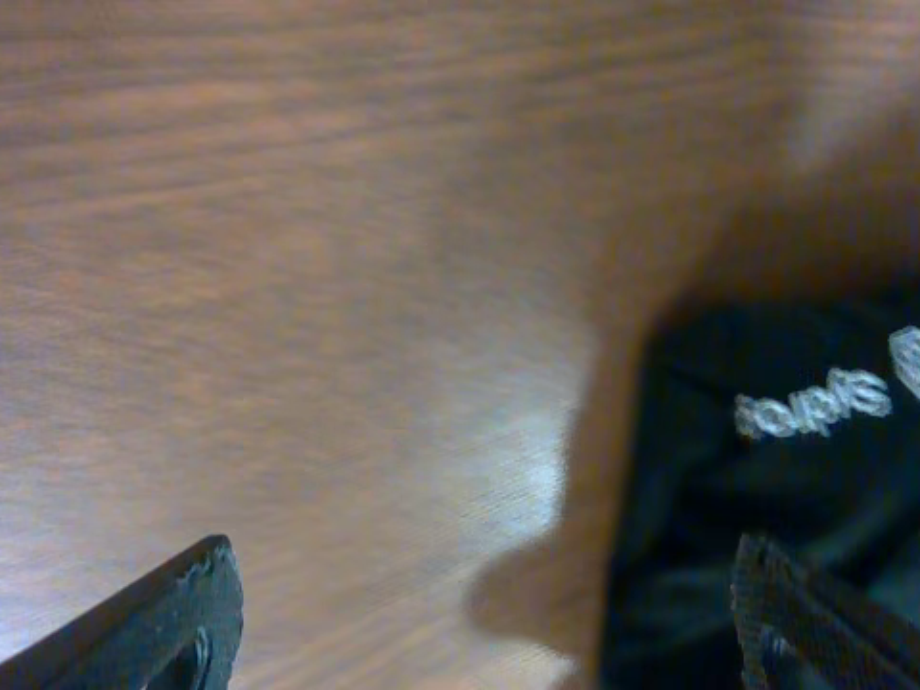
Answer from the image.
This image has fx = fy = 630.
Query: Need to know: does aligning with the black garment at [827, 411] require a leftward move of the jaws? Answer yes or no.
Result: No
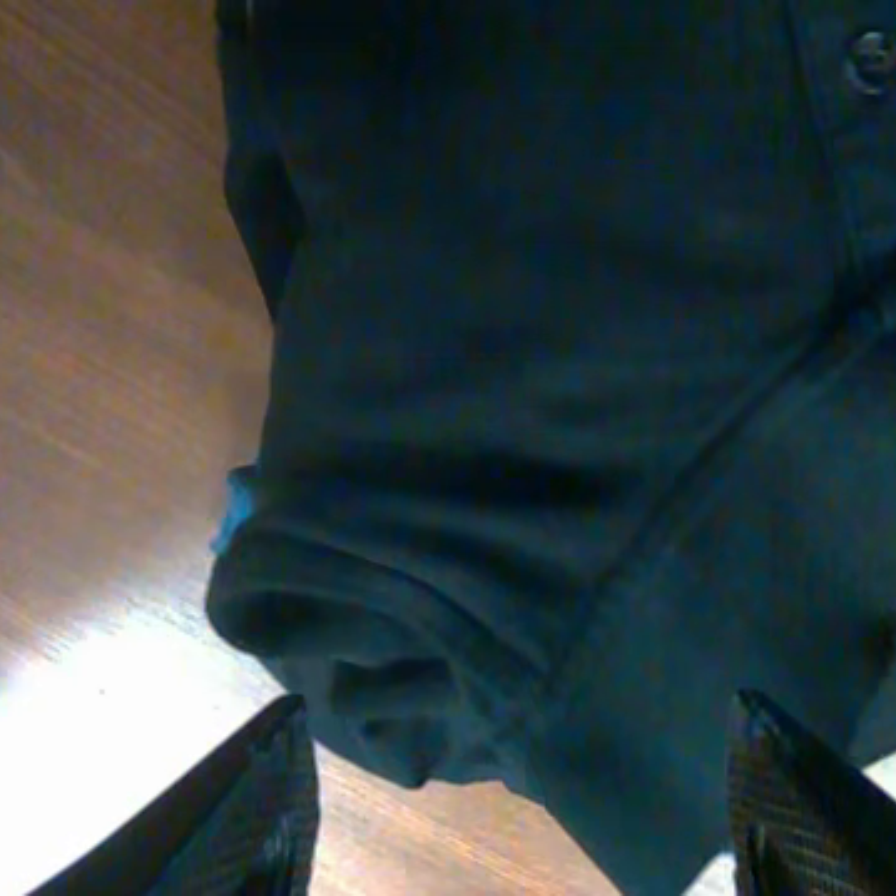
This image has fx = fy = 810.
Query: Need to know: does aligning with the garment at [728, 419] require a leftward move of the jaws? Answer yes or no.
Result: No
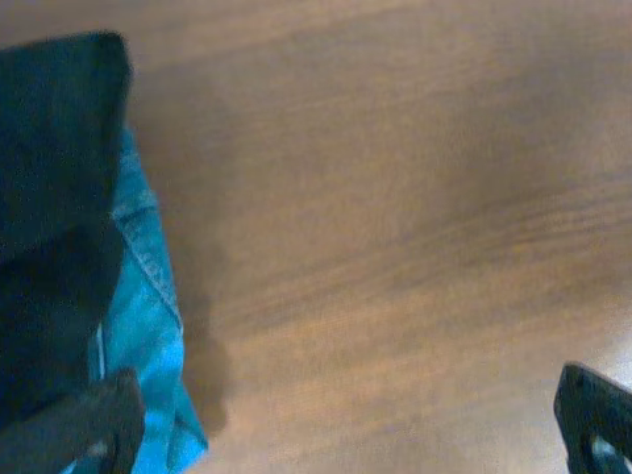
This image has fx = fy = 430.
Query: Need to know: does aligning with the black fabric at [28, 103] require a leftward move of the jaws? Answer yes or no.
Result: Yes
